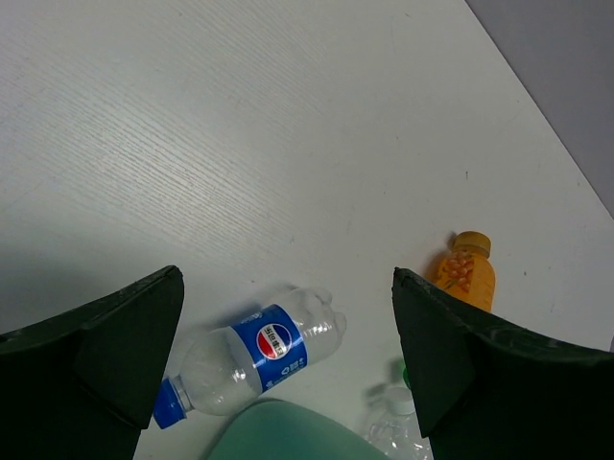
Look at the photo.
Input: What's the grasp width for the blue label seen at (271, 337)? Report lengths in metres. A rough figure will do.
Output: Just about 0.04 m.
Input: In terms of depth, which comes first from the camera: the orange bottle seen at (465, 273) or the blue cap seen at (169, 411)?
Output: Pretty sure it's the blue cap.
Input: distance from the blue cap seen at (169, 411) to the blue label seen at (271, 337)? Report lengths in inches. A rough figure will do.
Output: Roughly 3 in.
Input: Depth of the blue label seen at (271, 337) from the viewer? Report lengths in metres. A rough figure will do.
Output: Roughly 0.28 m from the viewpoint.
